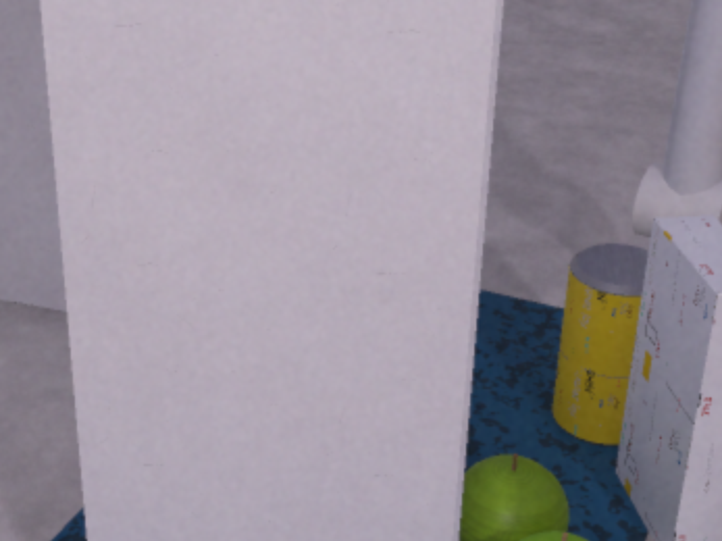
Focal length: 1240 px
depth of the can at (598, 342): 31.6 in
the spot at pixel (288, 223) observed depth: 19.5 in
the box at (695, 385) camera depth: 27.1 in
